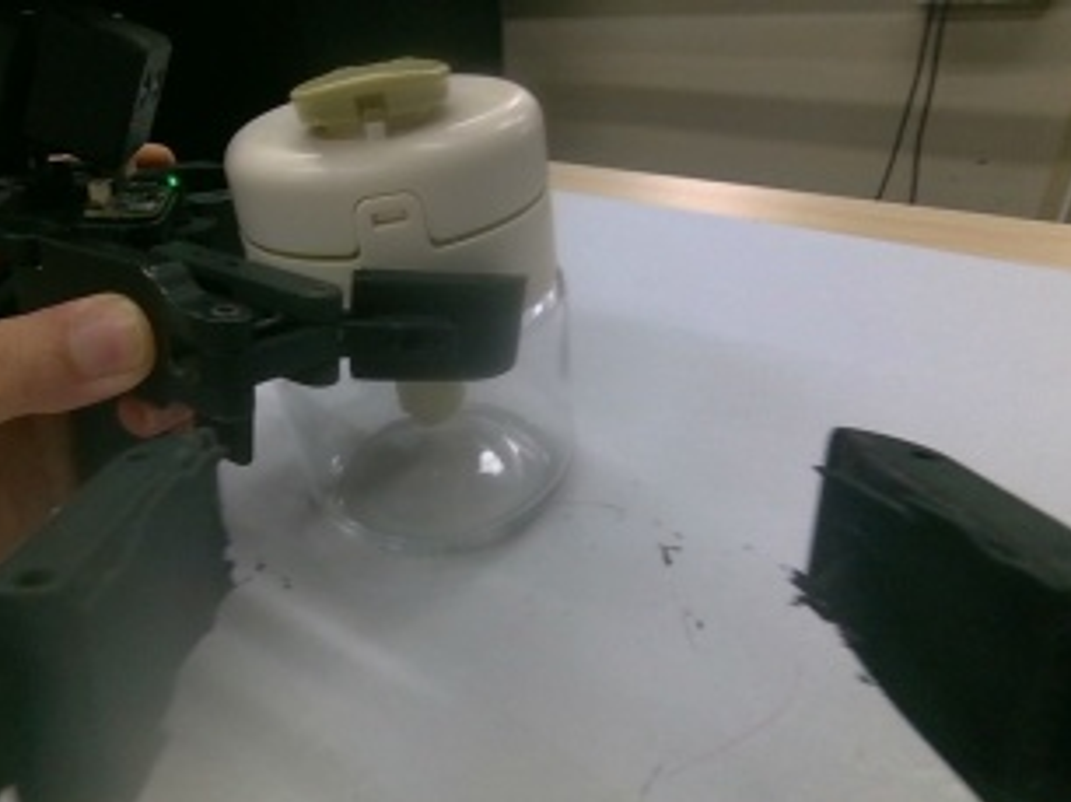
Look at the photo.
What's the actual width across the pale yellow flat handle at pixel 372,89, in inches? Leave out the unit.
0.5
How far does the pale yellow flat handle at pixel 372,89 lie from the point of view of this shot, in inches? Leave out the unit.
6.1
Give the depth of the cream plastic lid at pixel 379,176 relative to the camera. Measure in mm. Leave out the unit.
156
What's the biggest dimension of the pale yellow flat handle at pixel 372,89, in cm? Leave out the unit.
3.0
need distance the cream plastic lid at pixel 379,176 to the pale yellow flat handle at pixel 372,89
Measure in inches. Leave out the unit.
0.7
